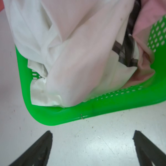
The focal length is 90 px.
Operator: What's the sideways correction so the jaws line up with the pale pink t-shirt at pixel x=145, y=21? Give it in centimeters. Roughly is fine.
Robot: 7 centimeters right or so.
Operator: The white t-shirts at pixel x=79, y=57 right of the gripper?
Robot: no
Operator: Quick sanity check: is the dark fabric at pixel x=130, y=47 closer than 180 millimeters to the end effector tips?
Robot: yes
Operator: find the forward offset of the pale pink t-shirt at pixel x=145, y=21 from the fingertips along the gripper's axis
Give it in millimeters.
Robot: 79 millimeters ahead.
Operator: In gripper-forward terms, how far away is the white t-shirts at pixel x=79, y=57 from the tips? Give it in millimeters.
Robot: Around 34 millimeters to go.
